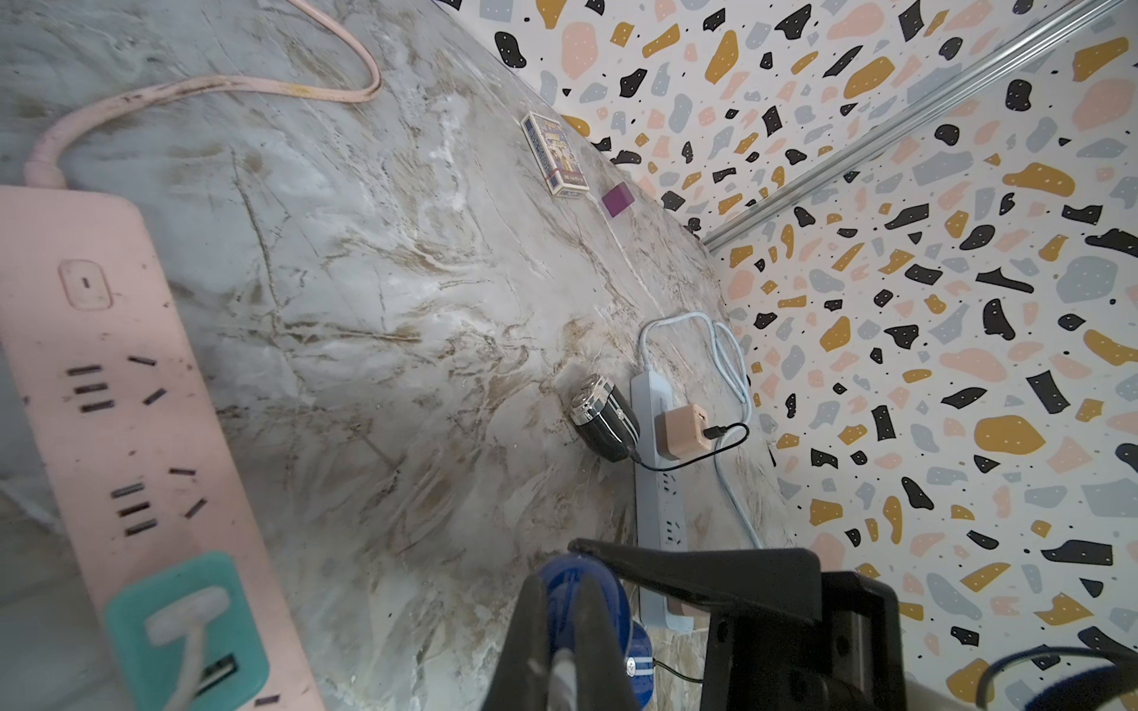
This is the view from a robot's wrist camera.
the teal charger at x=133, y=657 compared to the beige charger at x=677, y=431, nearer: The teal charger
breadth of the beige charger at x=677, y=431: 42 mm
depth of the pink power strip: 137 mm
